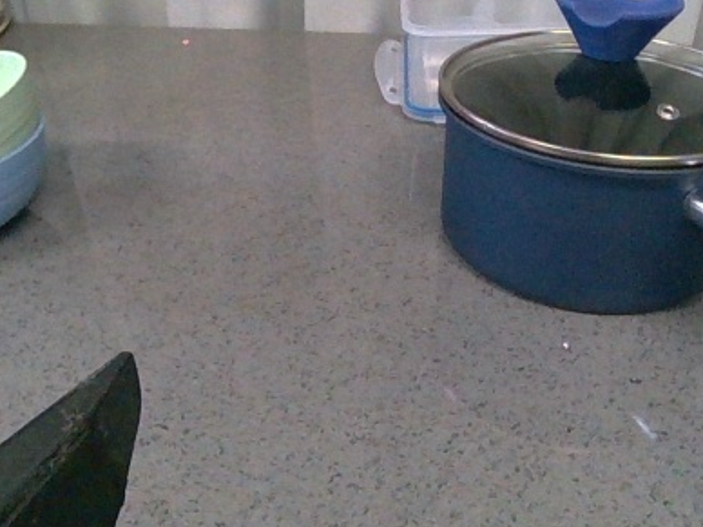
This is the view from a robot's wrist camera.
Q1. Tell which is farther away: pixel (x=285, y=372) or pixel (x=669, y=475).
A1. I think pixel (x=285, y=372).

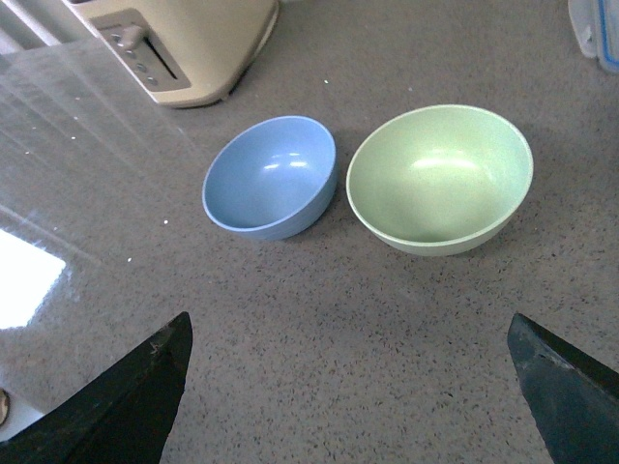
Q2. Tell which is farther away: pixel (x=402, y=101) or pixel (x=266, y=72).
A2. I think pixel (x=266, y=72).

